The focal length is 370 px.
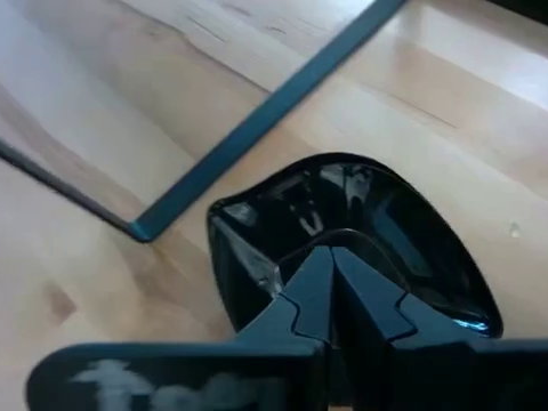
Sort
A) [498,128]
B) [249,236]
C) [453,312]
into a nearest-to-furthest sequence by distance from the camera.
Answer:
[453,312], [249,236], [498,128]

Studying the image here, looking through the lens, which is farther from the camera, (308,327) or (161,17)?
(161,17)

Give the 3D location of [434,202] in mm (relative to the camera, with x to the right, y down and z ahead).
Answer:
(74, -1, 166)

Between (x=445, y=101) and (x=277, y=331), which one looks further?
(x=445, y=101)

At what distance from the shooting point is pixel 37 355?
0.17 metres

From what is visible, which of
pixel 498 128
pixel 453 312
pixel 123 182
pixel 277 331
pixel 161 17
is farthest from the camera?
pixel 161 17

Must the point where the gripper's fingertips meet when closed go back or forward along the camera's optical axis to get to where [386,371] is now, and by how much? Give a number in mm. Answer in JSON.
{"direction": "back", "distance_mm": 48}

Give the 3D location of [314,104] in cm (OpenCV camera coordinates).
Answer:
(2.2, -5.5, 20.2)

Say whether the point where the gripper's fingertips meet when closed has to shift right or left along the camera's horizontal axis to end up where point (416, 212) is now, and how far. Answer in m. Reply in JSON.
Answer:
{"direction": "right", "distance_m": 0.033}

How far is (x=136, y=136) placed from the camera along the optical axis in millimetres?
215

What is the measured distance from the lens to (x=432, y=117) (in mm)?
184

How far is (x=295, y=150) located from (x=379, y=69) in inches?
2.71

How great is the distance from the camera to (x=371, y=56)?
0.21 metres

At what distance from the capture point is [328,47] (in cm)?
21.6

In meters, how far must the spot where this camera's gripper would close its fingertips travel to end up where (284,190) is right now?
0.05

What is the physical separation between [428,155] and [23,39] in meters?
0.28

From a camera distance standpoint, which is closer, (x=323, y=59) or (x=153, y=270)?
(x=153, y=270)

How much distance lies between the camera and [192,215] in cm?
18.7

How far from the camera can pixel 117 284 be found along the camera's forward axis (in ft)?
0.59

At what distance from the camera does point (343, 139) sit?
189 millimetres

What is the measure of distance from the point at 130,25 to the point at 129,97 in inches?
2.50

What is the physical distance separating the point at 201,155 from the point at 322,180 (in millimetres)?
82

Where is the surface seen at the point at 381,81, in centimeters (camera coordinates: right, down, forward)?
(5.9, -6.8, 20.0)

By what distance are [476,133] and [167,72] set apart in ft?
0.59

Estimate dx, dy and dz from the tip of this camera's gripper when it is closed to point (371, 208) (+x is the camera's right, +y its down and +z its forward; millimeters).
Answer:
(17, -17, 29)

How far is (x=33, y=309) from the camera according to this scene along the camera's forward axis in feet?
0.60

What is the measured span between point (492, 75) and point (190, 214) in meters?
0.17
